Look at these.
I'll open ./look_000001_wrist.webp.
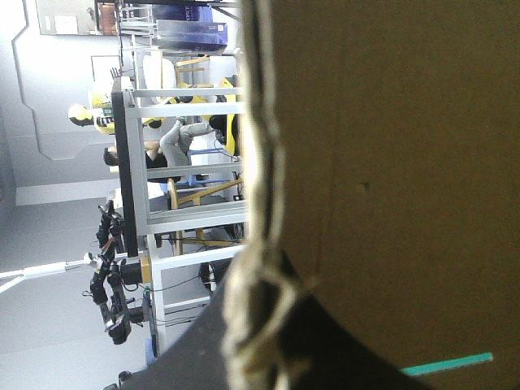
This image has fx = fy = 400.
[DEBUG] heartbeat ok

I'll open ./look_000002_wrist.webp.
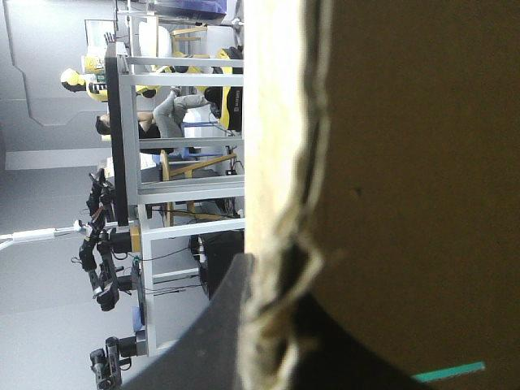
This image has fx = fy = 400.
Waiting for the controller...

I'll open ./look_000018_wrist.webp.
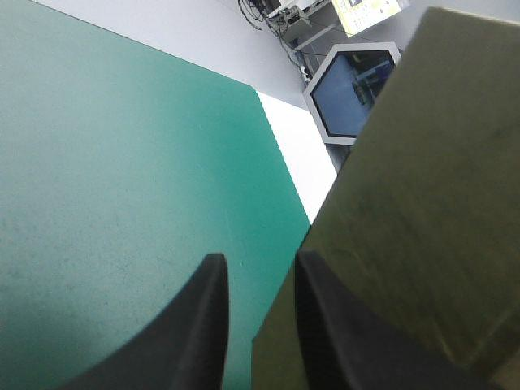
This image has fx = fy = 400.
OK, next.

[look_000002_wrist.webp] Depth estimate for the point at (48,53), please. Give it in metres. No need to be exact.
4.7 m

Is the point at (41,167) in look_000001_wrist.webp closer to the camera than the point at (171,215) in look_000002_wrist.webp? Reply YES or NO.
NO

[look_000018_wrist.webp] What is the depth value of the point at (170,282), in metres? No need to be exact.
0.5 m

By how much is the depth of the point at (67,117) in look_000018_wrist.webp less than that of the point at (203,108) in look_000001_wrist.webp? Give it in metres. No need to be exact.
1.3 m

